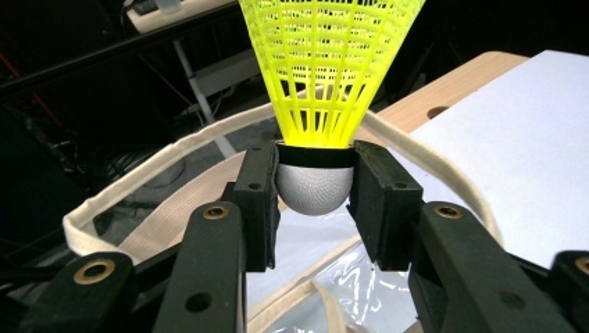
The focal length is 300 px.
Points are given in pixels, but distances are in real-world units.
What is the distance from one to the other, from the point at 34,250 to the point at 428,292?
5.328 feet

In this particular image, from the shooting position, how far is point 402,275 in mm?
294

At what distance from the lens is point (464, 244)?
0.201 ft

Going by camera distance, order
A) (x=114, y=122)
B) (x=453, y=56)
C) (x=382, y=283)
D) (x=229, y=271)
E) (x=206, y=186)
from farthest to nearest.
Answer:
(x=114, y=122) → (x=453, y=56) → (x=382, y=283) → (x=206, y=186) → (x=229, y=271)

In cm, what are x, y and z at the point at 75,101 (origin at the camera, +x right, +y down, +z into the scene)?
(-99.9, -29.6, 136.4)

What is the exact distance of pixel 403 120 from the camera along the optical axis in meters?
0.505

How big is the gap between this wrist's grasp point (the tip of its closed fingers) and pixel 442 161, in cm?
5.8

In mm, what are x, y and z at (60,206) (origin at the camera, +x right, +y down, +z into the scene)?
(-998, 167, 1273)

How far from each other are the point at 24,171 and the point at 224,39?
0.987 meters

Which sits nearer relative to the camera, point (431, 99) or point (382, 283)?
point (382, 283)

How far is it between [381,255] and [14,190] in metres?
1.509

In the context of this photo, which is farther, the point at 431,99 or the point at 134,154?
the point at 134,154

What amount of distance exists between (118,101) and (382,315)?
1528mm

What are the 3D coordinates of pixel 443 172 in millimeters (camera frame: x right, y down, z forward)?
(65, 3, 131)

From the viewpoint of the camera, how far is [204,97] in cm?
154.4

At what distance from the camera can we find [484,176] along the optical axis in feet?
1.197

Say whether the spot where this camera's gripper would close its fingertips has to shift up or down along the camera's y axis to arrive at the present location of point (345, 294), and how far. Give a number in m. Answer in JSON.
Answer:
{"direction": "down", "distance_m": 0.117}

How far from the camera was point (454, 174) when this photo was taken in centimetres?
12.5

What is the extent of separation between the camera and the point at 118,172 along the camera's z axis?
1.649 metres

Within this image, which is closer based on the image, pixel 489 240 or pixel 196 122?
pixel 489 240

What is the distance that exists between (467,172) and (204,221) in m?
0.386

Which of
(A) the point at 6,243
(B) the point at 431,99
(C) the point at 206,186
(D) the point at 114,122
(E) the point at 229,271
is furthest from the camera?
(D) the point at 114,122

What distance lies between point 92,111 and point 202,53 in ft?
1.917

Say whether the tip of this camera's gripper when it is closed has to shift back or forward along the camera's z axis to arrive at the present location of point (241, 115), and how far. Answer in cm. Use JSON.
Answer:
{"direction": "forward", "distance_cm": 8.9}

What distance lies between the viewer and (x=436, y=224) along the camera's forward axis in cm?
6.8

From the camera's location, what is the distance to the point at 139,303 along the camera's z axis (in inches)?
2.43

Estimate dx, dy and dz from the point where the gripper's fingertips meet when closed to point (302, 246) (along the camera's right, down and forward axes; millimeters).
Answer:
(-1, 83, 230)
